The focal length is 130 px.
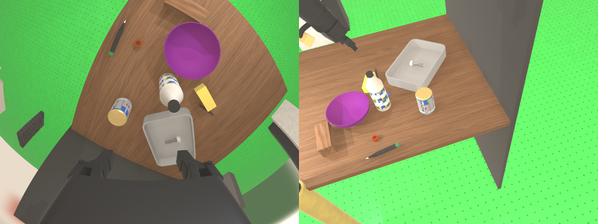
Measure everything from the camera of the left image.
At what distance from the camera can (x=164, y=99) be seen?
1.114ft

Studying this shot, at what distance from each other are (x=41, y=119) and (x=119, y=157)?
1.805m

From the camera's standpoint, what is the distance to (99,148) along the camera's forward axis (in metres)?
0.678

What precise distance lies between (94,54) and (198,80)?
1137 mm

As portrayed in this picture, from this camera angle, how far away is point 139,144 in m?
0.670

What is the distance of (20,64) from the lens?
118.3cm

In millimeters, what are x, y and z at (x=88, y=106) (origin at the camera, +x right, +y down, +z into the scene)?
(-292, -29, 567)

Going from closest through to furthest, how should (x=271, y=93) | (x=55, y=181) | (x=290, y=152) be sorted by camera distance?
(x=55, y=181) → (x=271, y=93) → (x=290, y=152)

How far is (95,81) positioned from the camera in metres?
0.504

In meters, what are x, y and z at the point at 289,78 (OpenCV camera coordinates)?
(2.060, -0.497, 1.055)

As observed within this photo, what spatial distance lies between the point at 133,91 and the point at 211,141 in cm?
48.7

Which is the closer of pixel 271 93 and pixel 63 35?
pixel 271 93

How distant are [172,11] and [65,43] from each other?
4.350 feet

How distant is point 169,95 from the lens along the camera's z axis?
0.331m

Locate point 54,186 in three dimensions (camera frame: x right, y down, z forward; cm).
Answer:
(-39.9, 31.4, 37.5)

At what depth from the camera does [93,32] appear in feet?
3.451

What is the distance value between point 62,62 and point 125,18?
4.174ft

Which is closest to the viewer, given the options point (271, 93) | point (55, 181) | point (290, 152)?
point (55, 181)

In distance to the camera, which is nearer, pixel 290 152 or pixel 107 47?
pixel 107 47

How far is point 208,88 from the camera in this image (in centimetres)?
49.3

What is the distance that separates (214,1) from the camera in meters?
0.311

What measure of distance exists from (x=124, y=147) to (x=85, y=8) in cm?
137.2

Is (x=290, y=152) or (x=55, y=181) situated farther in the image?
(x=290, y=152)
